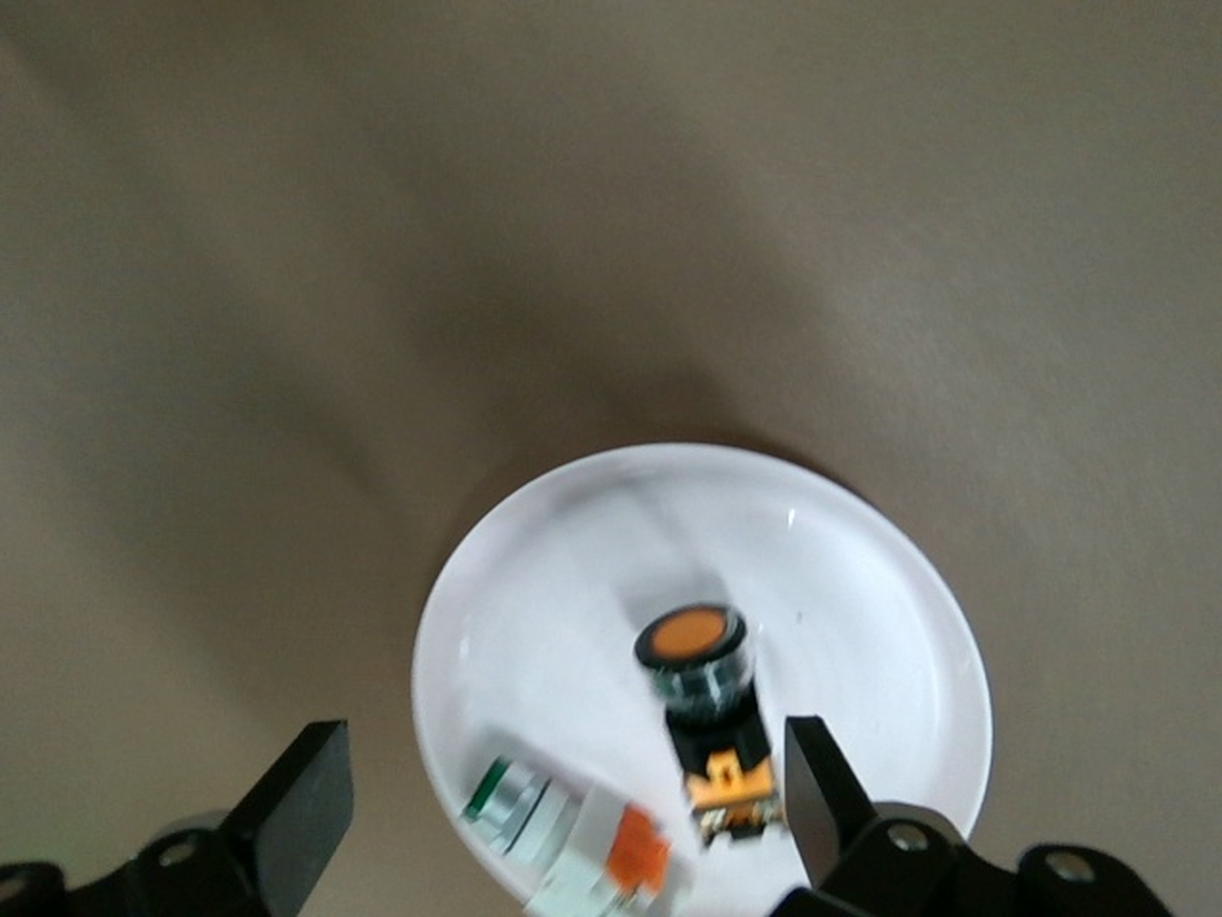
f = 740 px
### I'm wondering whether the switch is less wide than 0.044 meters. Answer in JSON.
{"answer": true}

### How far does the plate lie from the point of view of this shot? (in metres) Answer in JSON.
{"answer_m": 0.224}

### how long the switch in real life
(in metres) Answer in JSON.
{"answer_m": 0.069}

